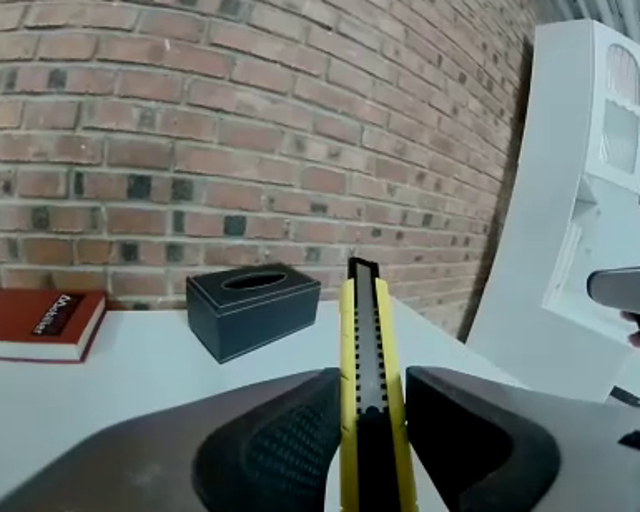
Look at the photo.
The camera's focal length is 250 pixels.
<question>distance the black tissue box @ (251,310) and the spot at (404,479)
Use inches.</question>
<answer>12 in.</answer>
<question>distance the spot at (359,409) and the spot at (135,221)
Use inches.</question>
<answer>19 in.</answer>
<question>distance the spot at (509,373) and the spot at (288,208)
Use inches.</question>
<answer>39 in.</answer>
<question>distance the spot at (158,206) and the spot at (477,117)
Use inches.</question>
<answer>36 in.</answer>
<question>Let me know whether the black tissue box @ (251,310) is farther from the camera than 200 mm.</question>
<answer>Yep.</answer>
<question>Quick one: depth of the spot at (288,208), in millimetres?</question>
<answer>515 mm.</answer>
